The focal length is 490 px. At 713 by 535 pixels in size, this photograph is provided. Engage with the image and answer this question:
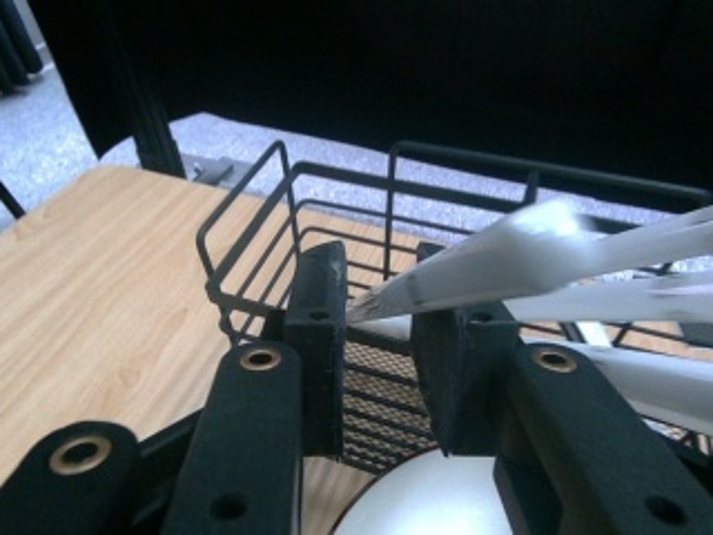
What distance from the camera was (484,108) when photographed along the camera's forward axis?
110.7 centimetres

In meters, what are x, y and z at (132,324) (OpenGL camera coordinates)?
(-0.151, -0.038, -0.318)

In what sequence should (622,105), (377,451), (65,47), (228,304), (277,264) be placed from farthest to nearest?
(65,47) > (622,105) > (277,264) > (377,451) > (228,304)

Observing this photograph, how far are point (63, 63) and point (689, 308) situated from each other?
4.546 ft

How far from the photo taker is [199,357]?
299 mm

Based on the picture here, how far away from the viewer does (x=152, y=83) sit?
49.35 inches

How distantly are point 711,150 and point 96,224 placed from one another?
3.606 ft

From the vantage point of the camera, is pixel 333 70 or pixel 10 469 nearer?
pixel 10 469

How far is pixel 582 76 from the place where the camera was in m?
0.985

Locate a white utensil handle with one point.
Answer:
(484, 261)

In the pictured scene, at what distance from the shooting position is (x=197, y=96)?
138.8 cm

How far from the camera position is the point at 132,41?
116.2 cm

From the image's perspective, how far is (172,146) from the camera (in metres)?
1.388

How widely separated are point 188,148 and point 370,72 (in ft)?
2.385

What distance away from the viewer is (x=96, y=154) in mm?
1319

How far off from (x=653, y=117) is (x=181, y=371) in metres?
1.039

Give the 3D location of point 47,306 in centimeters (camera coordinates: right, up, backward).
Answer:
(-21.7, -2.7, -32.8)

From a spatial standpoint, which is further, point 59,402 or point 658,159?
point 658,159
